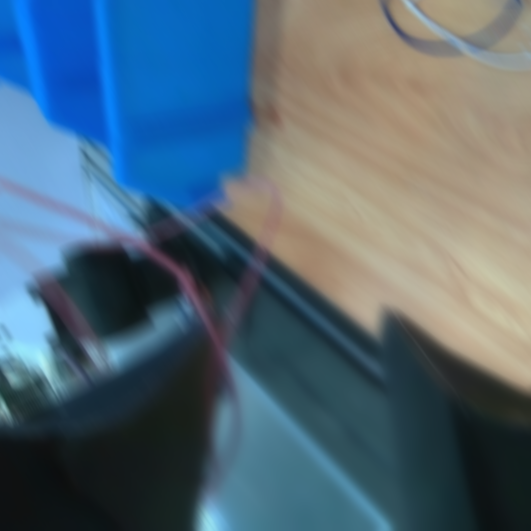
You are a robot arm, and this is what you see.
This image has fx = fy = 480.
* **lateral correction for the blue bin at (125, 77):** left
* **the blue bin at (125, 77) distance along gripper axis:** 0.19 m
